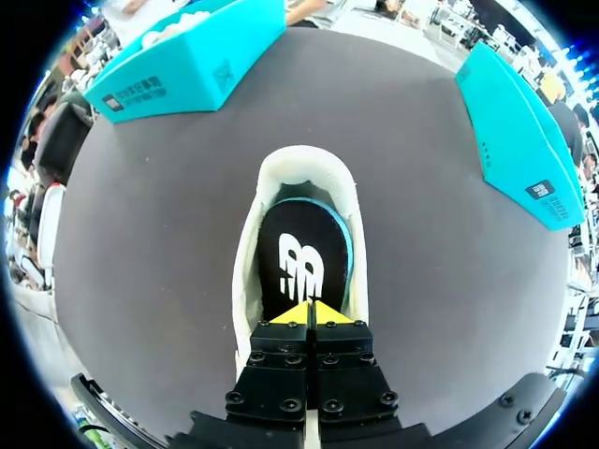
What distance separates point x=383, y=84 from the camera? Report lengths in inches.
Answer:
9.3in
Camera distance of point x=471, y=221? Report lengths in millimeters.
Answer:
201mm
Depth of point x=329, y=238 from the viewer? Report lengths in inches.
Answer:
4.0in
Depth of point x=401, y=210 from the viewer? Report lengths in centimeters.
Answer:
20.0cm
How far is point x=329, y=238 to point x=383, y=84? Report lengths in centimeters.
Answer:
29.2cm
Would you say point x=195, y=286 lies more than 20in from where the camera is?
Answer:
no
